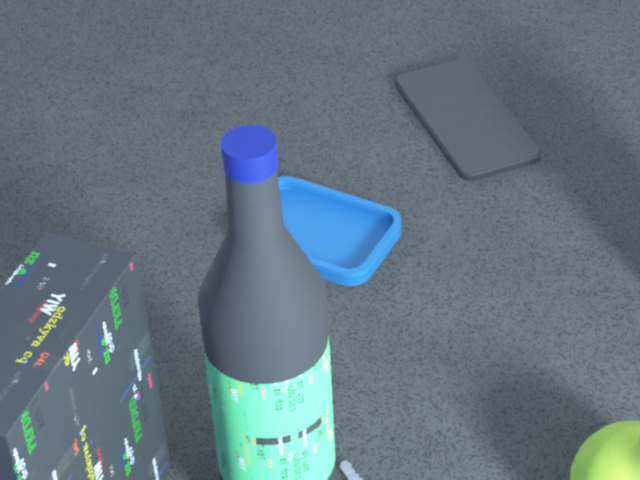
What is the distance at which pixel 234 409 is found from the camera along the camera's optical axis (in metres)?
0.94

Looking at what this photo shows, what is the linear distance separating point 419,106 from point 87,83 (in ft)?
0.99

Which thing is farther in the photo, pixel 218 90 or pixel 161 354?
pixel 218 90

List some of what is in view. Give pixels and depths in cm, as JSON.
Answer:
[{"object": "bottle", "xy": [265, 330], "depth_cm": 89.3}, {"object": "phone", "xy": [467, 120], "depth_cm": 133.1}]

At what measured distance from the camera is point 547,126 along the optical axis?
4.376ft

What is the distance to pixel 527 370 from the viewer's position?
3.687ft

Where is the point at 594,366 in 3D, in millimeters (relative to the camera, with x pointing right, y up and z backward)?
(197, -91, -1124)

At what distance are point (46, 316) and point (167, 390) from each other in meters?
0.23

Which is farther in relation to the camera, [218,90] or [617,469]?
[218,90]

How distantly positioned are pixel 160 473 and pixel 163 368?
0.10 meters

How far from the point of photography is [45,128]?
4.461ft

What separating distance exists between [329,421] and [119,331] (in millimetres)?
144

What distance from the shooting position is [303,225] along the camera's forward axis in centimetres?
124.6

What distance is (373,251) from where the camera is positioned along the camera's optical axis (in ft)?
3.96

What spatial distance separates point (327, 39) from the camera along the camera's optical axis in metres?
1.44

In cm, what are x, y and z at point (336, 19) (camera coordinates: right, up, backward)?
(1.5, 20.6, -146.7)

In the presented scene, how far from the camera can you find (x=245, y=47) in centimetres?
143.9

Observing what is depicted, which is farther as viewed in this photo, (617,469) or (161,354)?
(161,354)
